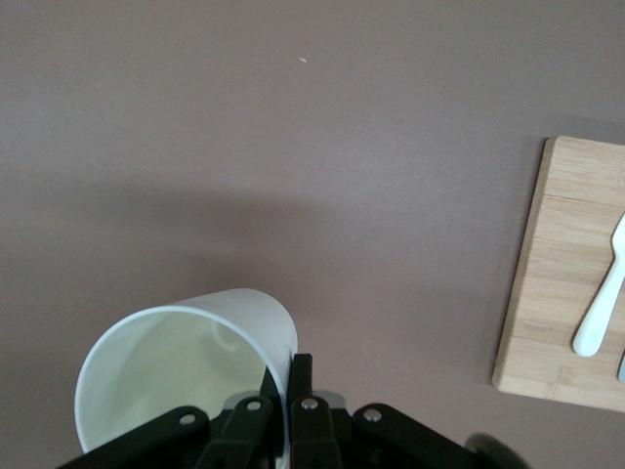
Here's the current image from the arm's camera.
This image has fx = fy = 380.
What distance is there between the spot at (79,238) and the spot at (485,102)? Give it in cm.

39.2 centimetres or so.

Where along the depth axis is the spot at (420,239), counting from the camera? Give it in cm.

Estimated at 34.8 centimetres.

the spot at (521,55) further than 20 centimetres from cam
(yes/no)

yes

